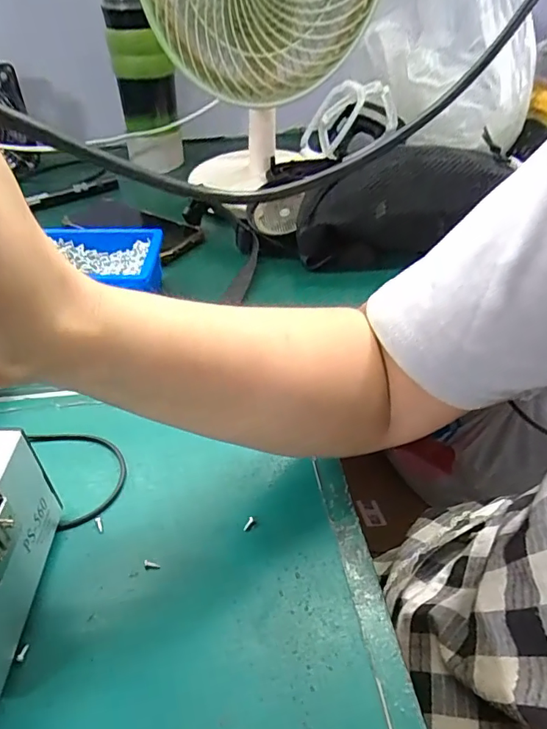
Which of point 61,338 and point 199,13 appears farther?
point 199,13

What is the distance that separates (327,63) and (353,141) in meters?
0.172

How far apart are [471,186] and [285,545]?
42.1cm

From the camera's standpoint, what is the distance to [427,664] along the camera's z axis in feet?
1.087

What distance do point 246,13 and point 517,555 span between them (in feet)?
1.885

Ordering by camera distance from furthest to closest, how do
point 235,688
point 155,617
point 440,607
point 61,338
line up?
point 440,607 > point 155,617 > point 235,688 > point 61,338

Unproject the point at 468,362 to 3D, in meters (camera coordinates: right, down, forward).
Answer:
(0.099, 0.006, 0.266)

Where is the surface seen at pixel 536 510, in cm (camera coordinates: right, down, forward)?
(15.0, 8.9, 27.9)

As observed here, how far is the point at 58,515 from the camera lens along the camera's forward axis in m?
0.296

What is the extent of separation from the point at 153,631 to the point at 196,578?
41 mm

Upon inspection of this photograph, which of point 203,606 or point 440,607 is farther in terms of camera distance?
point 440,607

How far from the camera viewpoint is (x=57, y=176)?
30.52 inches

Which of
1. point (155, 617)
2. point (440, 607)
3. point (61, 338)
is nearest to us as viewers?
point (61, 338)

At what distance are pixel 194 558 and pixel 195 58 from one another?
1.784 feet

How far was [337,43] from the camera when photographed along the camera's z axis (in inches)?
22.28

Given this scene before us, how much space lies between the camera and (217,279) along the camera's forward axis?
586 mm

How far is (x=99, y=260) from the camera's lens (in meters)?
0.529

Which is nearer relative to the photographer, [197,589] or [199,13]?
[197,589]

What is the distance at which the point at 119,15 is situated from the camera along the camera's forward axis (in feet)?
2.347

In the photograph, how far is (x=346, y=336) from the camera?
28.2 centimetres

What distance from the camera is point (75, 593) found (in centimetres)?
25.6

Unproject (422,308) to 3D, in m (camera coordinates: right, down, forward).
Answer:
(0.075, -0.022, 0.272)

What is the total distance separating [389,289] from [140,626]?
0.783 feet
